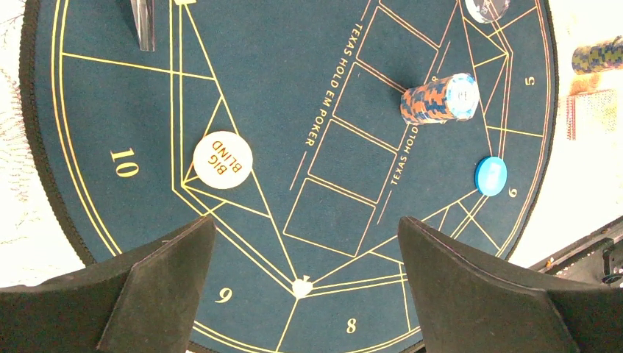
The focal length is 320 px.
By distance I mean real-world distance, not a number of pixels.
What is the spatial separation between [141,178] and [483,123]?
383mm

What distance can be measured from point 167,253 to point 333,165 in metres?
0.24

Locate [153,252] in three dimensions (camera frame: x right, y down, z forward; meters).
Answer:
(-0.048, 0.023, 0.096)

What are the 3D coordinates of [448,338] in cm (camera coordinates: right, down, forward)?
(4.2, 5.0, 9.6)

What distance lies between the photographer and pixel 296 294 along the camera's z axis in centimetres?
32.2

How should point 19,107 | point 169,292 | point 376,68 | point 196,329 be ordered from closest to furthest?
point 169,292 → point 19,107 → point 196,329 → point 376,68

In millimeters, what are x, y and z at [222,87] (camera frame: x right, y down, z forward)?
(-77, -78, 275)

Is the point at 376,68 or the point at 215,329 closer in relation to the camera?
the point at 215,329

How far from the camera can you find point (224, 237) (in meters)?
0.29

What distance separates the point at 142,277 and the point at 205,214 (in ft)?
0.66

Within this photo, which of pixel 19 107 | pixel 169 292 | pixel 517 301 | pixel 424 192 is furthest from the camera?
pixel 424 192

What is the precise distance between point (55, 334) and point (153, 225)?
227 mm

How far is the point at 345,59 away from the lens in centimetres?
31.4

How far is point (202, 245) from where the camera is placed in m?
0.13

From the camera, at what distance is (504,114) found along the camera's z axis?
0.40m

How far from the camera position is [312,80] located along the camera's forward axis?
30.4 centimetres

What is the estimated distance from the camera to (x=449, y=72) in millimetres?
363

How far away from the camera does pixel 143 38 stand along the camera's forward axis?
0.24 m

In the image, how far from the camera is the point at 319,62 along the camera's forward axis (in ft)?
1.00

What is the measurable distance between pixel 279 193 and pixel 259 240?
49 millimetres

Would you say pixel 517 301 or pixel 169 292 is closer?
pixel 517 301
